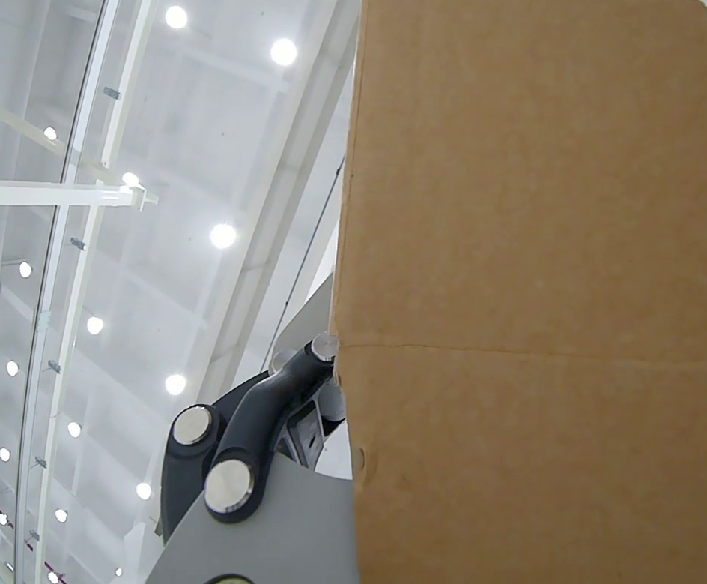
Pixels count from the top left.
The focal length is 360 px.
Prompt: Quick one: depth of point (633,576)? Use millimetres. No need to be exact. Format: JSON
Response: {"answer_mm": 53}

Prompt: Quick one: depth of point (665,190)? Use millimetres. No need to be exact. Format: JSON
Response: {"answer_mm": 61}

Prompt: Quick one: depth of point (632,576)? Use millimetres. No need to be exact. Format: JSON
Response: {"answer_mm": 53}

